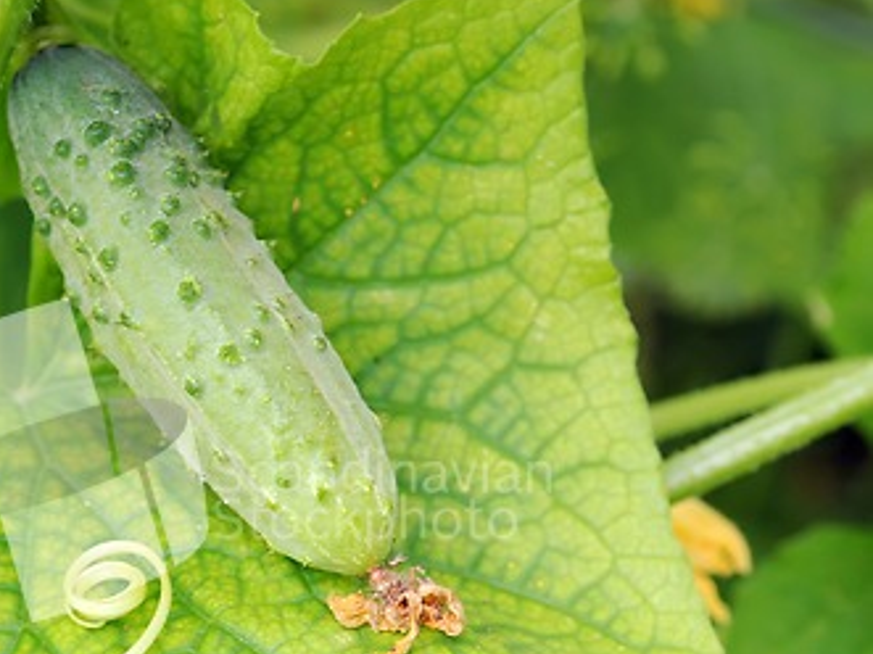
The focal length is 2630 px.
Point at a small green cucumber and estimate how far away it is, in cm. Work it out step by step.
Pixel: (199, 312)
Edge pixels: (35, 59), (373, 565)
Size in the image = √((373 - 35)² + (565 - 59)²) = 609 px
Real size ≈ 9.1 cm
Distance from the camera = focal length × real size / size in the image = 2630 × 9.1 / 609 = 39.3 cm
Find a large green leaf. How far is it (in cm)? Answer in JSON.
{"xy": [246, 642], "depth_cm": 39.3}
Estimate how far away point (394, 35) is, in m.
0.42
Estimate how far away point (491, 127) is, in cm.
42.2
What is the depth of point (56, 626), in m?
0.40
